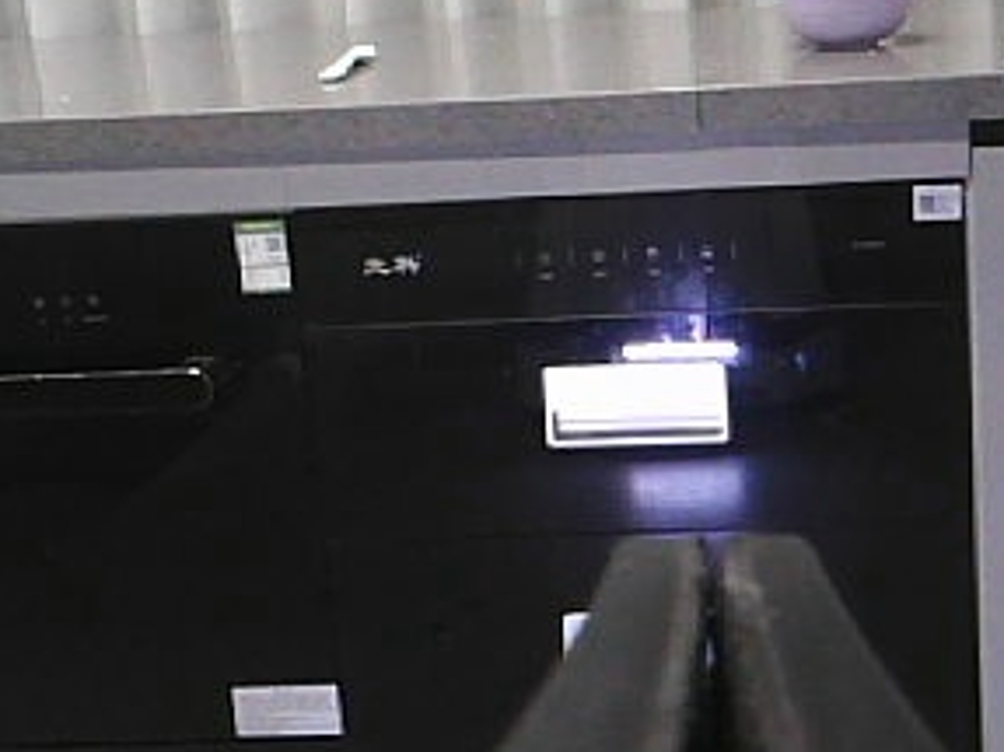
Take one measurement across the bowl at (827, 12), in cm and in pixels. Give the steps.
True size ≈ 10.9 cm
Endpoints: (785, 12), (904, 12)
Size in the image = 904 - 785 = 119 px
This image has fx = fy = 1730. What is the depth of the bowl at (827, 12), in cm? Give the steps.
Depth = focal length * true size / size in the image = 1730 * 10.9 / 119 = 158.5 cm
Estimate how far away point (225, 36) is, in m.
2.004
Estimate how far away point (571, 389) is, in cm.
153.0
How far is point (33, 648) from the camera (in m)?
1.622
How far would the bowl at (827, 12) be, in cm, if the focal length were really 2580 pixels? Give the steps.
Depth = focal length * true size / size in the image = 2580 * 10.9 / 119 = 236.3 cm
